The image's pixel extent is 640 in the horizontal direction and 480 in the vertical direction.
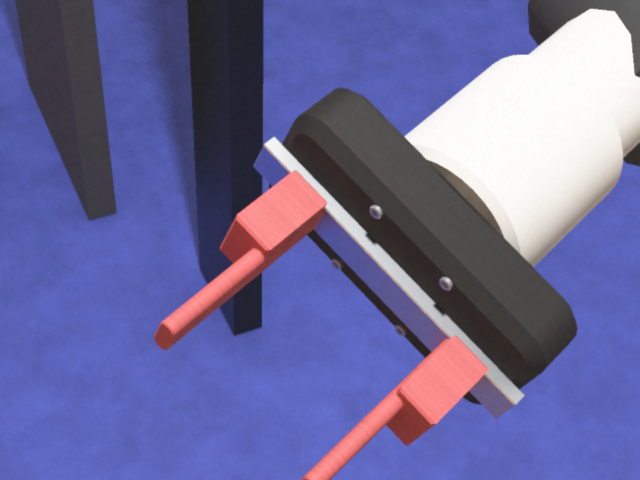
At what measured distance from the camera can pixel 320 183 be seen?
42.8 cm

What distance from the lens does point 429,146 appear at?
0.426 meters

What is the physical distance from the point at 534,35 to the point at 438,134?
131 mm

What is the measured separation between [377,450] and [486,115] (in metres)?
1.063

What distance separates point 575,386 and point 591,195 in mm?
1127

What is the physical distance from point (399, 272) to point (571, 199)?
0.071 m

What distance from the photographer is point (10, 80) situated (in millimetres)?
1934

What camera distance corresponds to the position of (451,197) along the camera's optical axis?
0.416 m

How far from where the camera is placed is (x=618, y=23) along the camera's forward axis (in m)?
0.481

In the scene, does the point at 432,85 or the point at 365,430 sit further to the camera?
the point at 432,85

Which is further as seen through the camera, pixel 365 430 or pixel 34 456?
pixel 34 456

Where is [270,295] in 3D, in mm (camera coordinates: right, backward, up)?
(-66, -1628, -75)

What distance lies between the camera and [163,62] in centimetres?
198.3

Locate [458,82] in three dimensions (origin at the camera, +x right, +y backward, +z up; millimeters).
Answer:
(226, -1975, 257)

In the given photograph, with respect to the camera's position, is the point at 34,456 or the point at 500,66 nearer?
the point at 500,66

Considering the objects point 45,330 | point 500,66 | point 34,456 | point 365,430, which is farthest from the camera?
point 45,330

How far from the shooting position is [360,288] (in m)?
0.451

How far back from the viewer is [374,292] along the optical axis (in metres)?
0.434

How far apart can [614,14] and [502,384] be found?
16.6 centimetres

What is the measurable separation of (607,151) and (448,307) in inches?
3.54

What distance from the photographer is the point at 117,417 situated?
1.476 meters

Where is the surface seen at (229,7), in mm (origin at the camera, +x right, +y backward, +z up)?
(-91, -1215, 233)

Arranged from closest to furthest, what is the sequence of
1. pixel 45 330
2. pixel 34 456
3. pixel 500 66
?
pixel 500 66 → pixel 34 456 → pixel 45 330
